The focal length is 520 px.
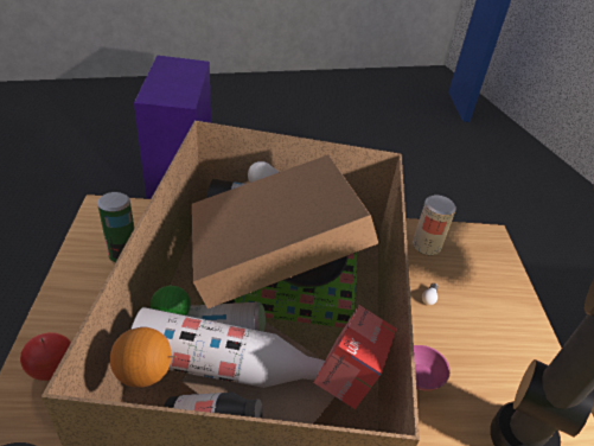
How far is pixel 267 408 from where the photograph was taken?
721 millimetres

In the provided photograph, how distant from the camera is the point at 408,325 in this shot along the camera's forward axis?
2.216 feet

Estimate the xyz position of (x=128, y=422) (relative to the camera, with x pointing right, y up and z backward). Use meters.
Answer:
(-0.181, -0.219, -0.577)

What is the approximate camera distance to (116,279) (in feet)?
2.350

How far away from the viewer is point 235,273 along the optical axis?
0.717m

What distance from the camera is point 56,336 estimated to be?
31.90 inches

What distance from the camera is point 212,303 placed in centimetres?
73.1

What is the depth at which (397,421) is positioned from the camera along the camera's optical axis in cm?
65.0

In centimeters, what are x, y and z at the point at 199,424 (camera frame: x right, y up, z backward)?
(-10.4, -21.9, -56.5)

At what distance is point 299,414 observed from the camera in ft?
2.351

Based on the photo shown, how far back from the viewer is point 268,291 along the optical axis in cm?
92.2
